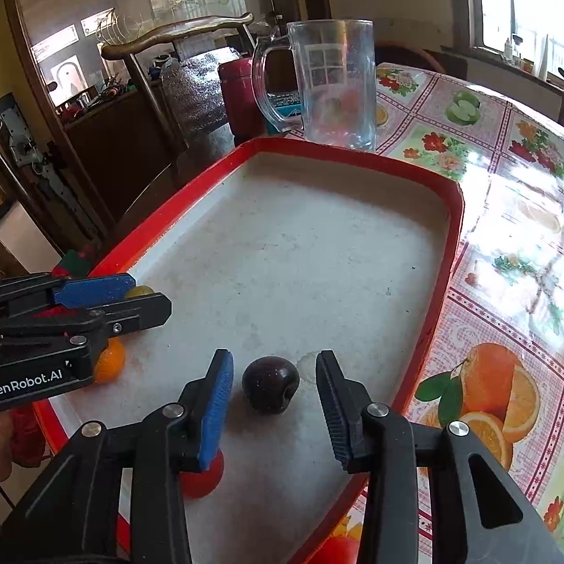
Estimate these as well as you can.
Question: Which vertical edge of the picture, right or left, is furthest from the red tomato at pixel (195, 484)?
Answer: right

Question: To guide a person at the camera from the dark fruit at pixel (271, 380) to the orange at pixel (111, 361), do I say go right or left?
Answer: left

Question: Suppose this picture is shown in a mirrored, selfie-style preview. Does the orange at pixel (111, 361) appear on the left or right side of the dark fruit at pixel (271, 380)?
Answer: right

